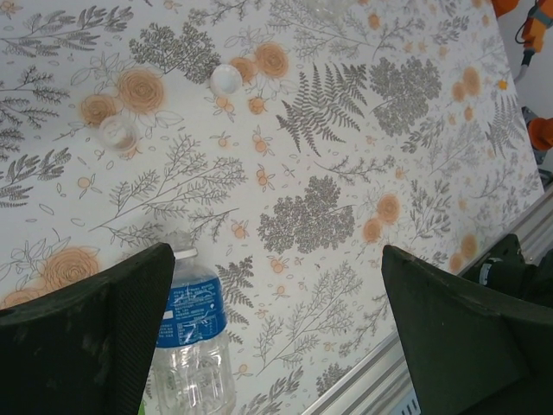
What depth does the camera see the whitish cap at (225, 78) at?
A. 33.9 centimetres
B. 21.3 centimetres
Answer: A
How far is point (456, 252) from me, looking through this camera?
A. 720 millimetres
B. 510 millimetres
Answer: B
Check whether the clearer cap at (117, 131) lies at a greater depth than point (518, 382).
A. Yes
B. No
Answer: A
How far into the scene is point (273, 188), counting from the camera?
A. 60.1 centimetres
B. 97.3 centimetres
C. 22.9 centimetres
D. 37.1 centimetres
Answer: D
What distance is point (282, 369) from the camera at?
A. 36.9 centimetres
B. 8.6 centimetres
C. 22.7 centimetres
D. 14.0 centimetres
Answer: A
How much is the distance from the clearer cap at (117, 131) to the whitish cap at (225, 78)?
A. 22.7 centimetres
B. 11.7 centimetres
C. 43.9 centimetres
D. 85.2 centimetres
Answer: B
